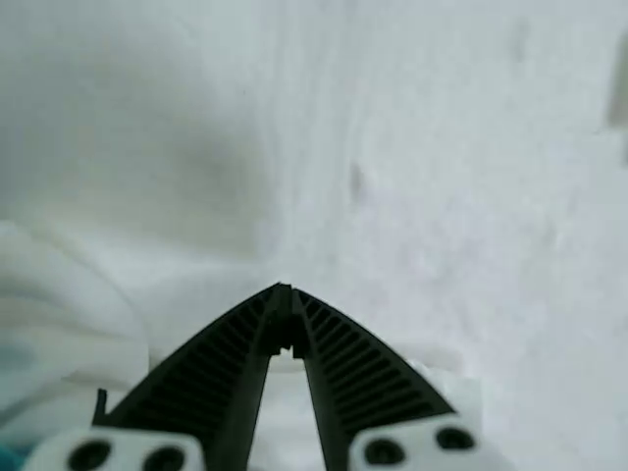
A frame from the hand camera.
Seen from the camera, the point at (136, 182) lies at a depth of 122 mm.
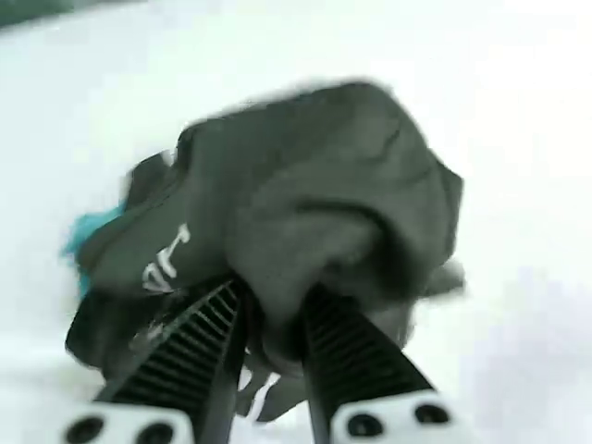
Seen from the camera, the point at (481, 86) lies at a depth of 352 mm.
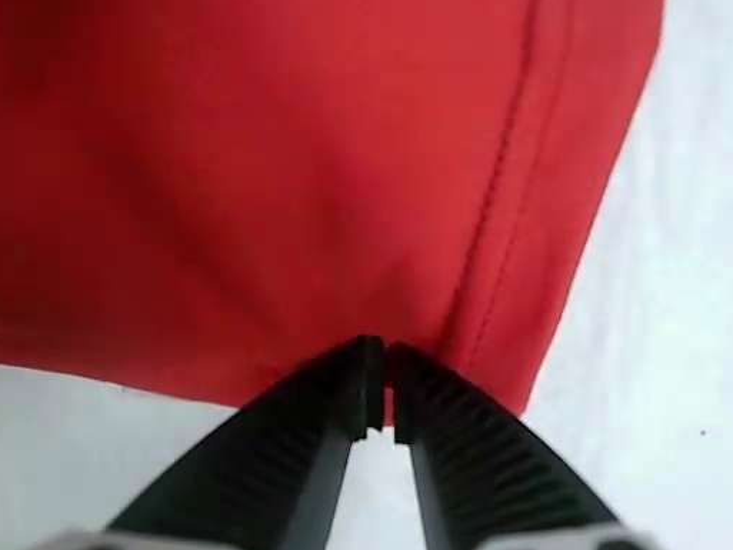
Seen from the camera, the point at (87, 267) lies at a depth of 141 mm.
